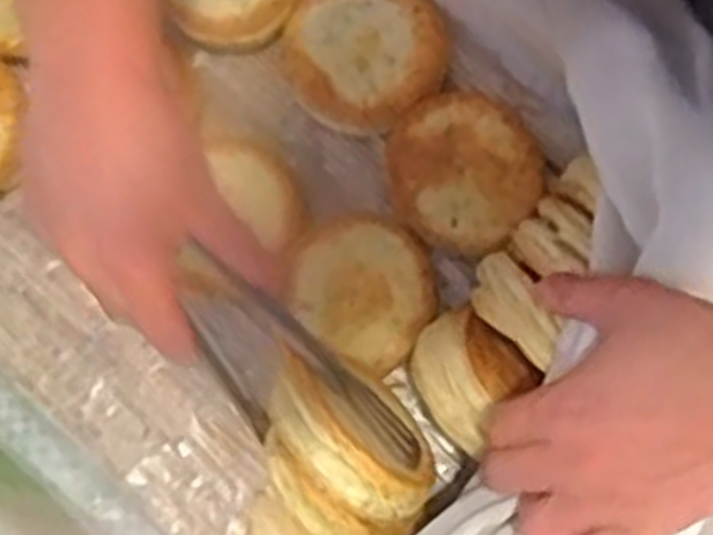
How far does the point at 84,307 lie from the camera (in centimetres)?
70.7

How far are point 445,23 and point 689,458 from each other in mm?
323

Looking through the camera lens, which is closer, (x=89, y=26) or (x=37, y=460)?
(x=89, y=26)

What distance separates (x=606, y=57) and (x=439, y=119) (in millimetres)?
150

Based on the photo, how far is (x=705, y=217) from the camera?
0.514m

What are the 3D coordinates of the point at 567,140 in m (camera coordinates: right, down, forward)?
(0.133, -0.080, 0.687)

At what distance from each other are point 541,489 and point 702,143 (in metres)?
0.181

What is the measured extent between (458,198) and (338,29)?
131mm

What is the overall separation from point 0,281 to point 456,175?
11.40 inches

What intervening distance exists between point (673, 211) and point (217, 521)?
1.094 feet

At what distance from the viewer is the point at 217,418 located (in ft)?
2.269

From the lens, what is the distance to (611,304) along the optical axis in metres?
0.509

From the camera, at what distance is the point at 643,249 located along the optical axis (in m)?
0.521

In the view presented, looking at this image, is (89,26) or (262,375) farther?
(262,375)

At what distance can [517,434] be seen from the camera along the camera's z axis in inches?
20.73

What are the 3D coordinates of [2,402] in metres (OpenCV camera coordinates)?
(-0.215, 0.082, 0.701)

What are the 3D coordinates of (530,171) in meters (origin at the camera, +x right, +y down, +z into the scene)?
(0.107, -0.059, 0.669)

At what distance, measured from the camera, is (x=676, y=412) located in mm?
477

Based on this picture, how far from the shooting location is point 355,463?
1.757ft

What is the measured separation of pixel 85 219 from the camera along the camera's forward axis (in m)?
0.516
